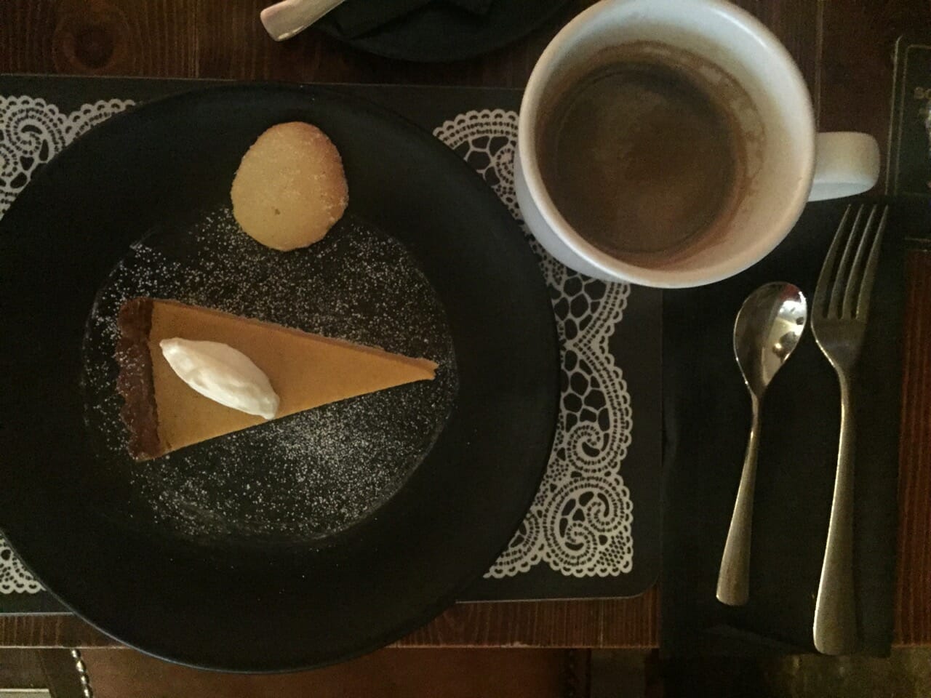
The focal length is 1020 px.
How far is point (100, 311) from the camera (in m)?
0.412
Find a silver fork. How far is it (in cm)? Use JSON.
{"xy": [844, 355], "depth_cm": 42.0}
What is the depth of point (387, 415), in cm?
42.4
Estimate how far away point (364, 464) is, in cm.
42.0
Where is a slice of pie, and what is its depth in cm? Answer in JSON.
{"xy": [265, 345], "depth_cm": 43.1}
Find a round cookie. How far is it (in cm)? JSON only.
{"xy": [289, 186], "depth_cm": 40.8}
